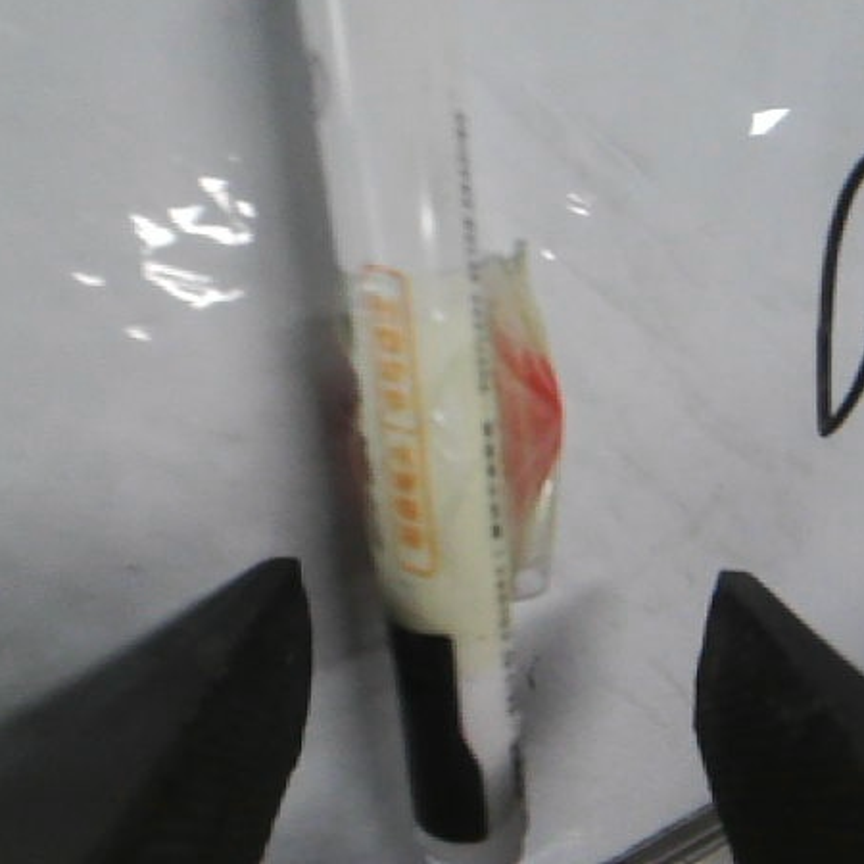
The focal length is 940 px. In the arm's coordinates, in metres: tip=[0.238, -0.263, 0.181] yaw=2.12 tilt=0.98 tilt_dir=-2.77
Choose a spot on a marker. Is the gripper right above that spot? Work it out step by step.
Marker: pixel (419, 519)
Spot straight below the gripper: (503, 634)
Gap right in the image ≈ -0.015 m
Gap up in the image ≈ 0.004 m
Image right, in the arm's axes = (cos(yaw), sin(yaw)) = (cos(2.12), sin(2.12)) = (-0.522, 0.853)
Image up, in the arm's axes = (-sin(yaw), cos(yaw)) = (-0.853, -0.522)
Move = gap right * image right + gap up * image up = -0.015 * (-0.522, 0.853) + 0.004 * (-0.853, -0.522) = (0.004, -0.015) m
Goal = tip + move = (0.238, -0.263) + (0.004, -0.015) = (0.242, -0.278) m
Length of the move = sqrt(0.004^2 + (-0.015)^2) = 0.016 m
Lined up (within 0.02 m)? 0.016 < 0.02, so yes
